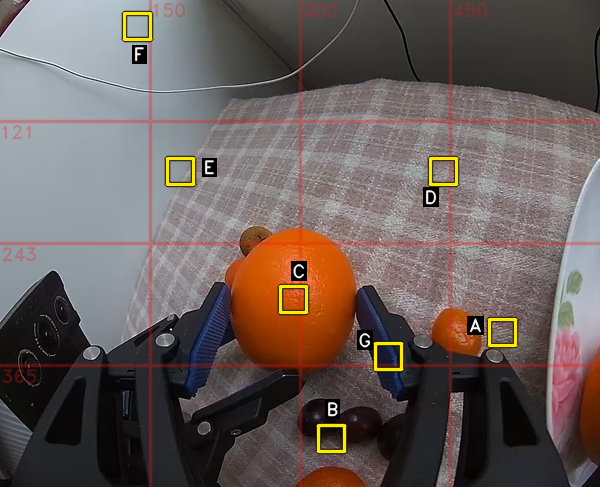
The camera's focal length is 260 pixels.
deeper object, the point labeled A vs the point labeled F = the point labeled F
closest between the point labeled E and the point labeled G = the point labeled G
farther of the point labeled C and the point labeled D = the point labeled D
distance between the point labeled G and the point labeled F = 0.434 metres
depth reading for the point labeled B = 0.121 metres
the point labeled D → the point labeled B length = 0.172 metres
